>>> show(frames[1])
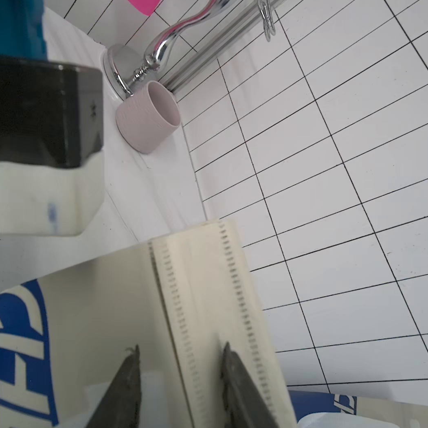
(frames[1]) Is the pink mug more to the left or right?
left

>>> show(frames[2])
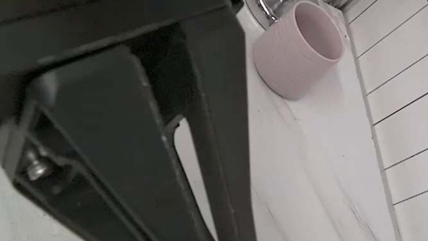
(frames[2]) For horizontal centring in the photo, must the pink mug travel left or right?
left

